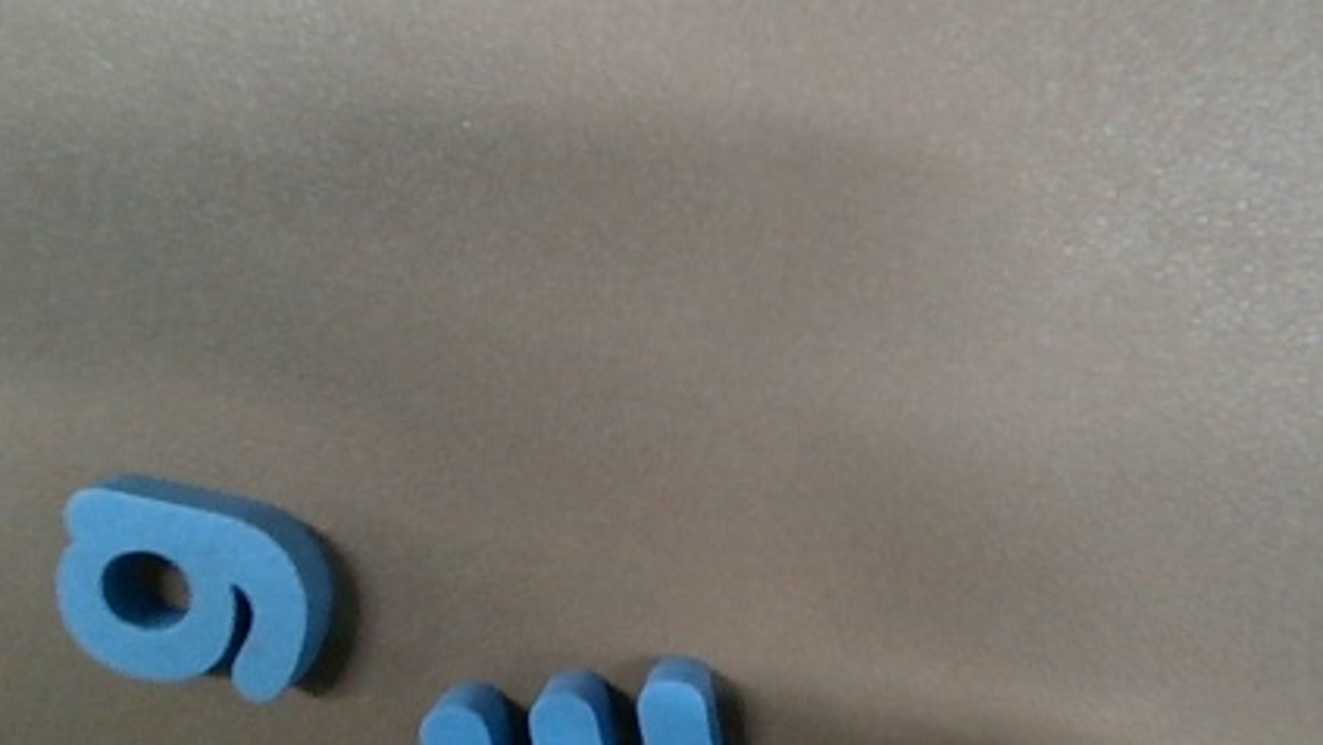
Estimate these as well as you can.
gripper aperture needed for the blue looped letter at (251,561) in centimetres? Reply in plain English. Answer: It measures about 2.4 centimetres.
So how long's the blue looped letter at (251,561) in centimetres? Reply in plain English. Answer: Around 3.4 centimetres long.
